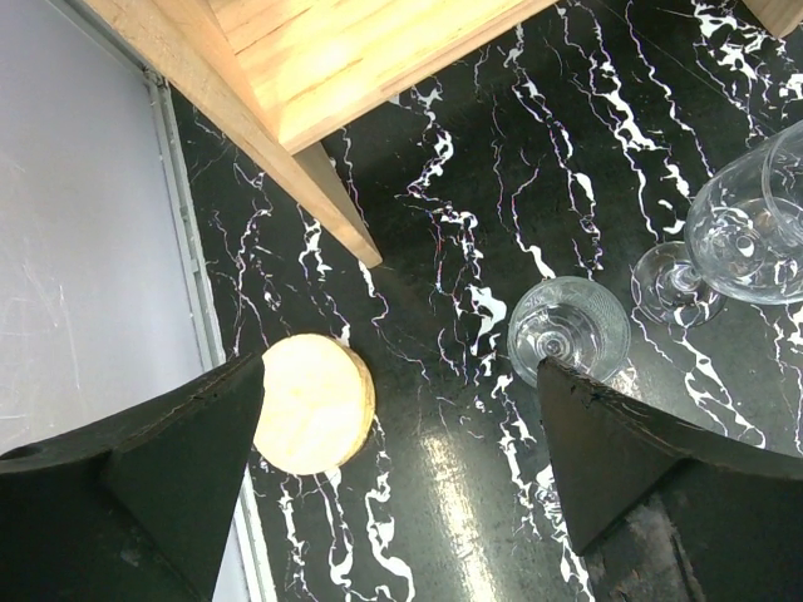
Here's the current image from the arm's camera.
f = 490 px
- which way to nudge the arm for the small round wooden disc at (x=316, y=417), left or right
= left
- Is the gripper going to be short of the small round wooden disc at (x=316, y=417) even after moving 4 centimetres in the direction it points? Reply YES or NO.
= YES
